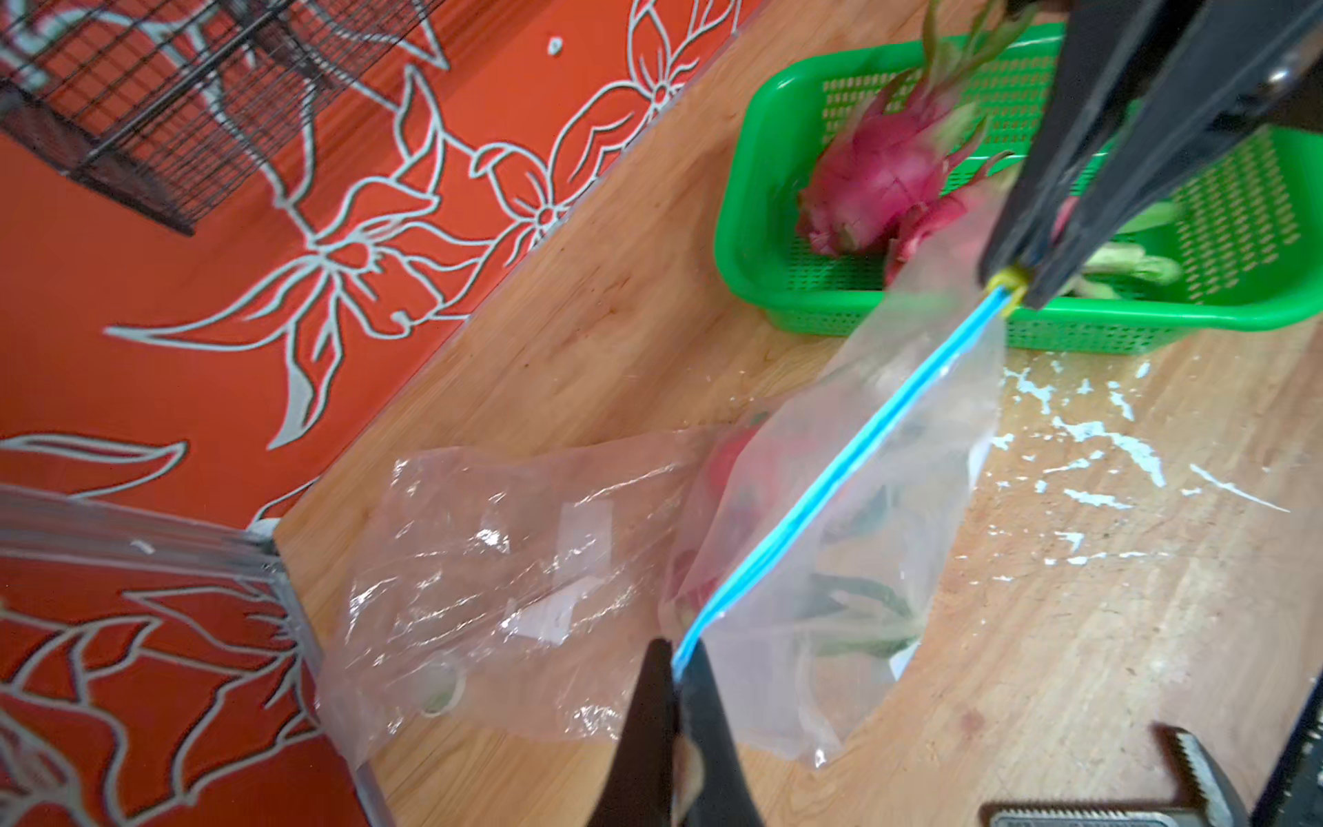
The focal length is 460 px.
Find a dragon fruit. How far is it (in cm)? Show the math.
Pixel: (889, 159)
Edges: (876, 96), (966, 158)
Span in the image = √((966 − 876)² + (158 − 96)²) = 109 px
Physical span ≈ 9.2 cm
Distance from the camera = focal length × physical span / span in the image = 460 × 9.2 / 109 = 38.8 cm
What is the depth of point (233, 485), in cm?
48.5
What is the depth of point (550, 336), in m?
0.520
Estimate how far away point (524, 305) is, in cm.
54.9
